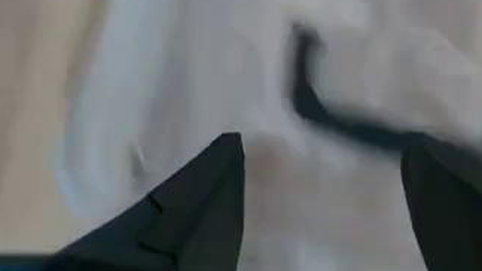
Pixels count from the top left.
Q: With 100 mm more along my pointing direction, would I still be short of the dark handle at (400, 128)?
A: No
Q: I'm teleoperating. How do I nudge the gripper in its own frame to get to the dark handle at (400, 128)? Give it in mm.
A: right 39, down 33 and forward 83
